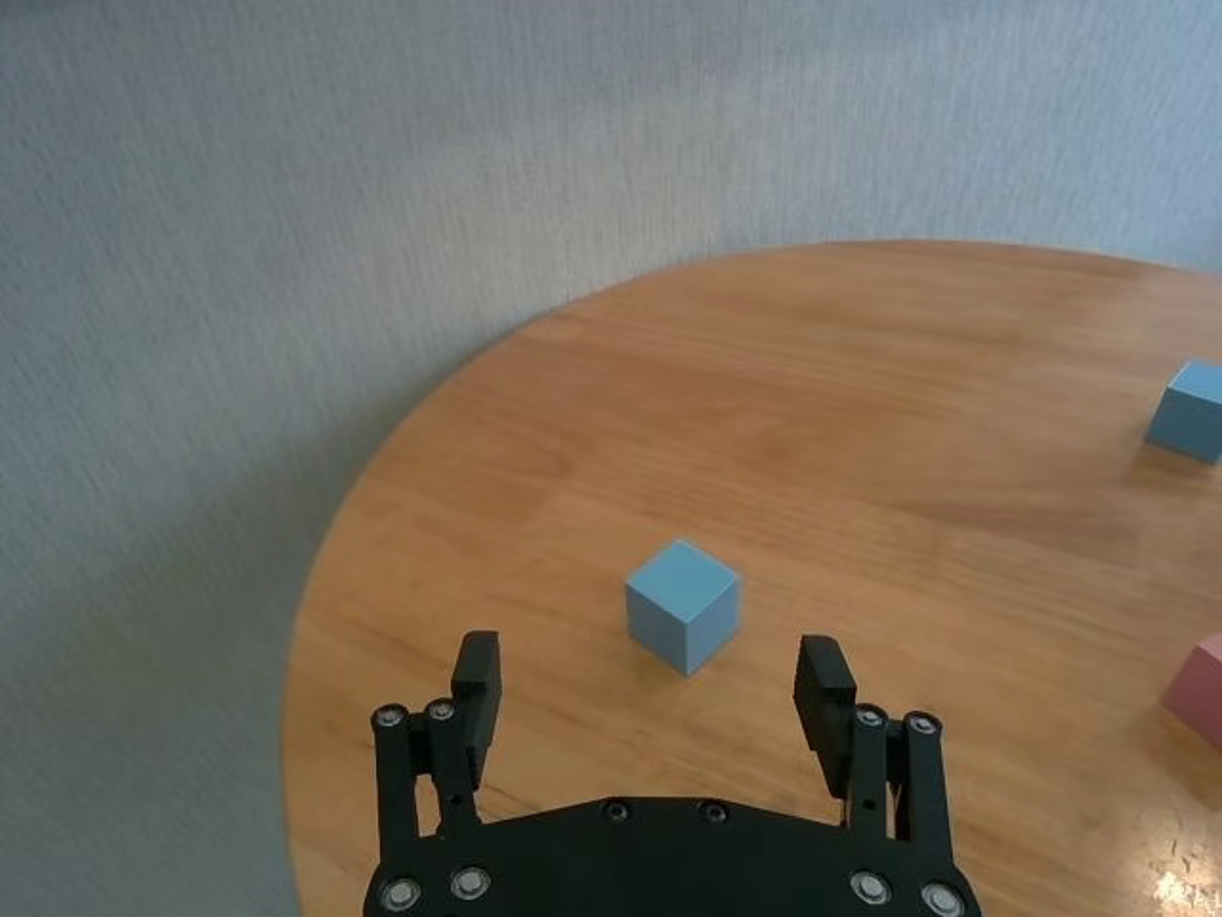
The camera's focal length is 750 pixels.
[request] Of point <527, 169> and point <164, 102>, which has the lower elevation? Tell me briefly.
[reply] The one that's lower is point <527, 169>.
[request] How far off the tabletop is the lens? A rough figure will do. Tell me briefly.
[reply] The camera is 0.23 meters above the tabletop.
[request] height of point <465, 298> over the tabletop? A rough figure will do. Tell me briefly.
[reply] Point <465, 298> is 0.03 meters above the tabletop.
